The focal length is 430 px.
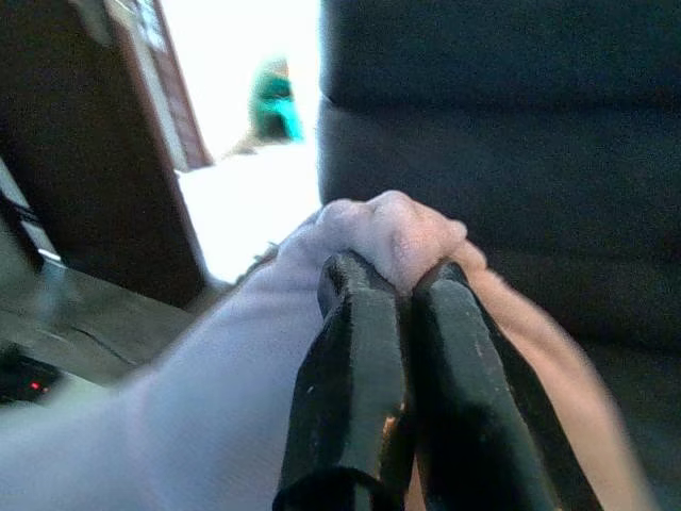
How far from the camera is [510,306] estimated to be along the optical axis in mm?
117

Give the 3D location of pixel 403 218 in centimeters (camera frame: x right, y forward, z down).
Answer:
(1.4, 9.5, -0.6)

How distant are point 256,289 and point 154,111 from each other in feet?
3.48

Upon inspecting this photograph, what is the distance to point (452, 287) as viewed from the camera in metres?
0.08

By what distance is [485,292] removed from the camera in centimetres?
11.4

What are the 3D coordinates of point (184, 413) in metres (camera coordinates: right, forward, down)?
(-0.039, 0.104, 0.041)

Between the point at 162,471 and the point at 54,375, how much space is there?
0.84m

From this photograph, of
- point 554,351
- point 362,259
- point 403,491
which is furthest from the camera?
point 554,351

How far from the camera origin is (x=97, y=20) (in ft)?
3.02

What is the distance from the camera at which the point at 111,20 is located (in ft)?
2.97

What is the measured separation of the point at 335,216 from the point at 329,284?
0.03 m

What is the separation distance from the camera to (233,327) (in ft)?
0.38

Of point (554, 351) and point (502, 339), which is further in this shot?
point (554, 351)

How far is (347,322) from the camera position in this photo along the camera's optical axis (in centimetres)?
6.5

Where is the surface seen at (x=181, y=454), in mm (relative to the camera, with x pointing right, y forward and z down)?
(-38, 100, 49)

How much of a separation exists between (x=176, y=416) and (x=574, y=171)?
58.7 centimetres

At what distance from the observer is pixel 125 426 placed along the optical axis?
0.11 metres

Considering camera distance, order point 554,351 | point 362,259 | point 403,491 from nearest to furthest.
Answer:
point 403,491
point 362,259
point 554,351

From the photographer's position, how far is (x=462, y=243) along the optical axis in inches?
4.50

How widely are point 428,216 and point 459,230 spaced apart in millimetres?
16

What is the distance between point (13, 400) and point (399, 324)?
901 millimetres

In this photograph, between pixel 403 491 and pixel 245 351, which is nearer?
pixel 403 491

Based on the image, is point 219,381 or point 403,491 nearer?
point 403,491
